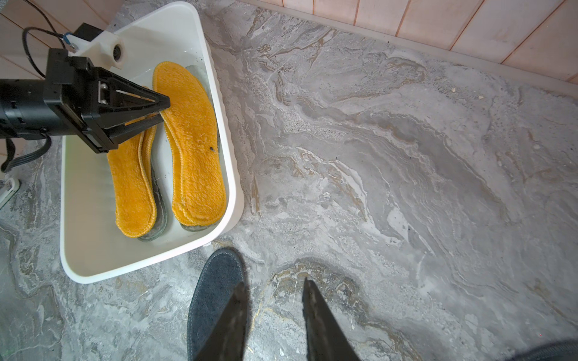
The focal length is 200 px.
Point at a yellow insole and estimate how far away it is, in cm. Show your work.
Location: (199, 196)
Edges: (178, 64), (203, 225)
Size in the image = √((203 - 178)² + (225 - 64)²) = 163 px
Actual size ≈ 22.5 cm
Distance = focal length × actual size / size in the image = 200 × 22.5 / 163 = 27.6 cm
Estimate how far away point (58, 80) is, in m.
0.191
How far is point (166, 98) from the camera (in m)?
0.260
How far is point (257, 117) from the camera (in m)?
0.320
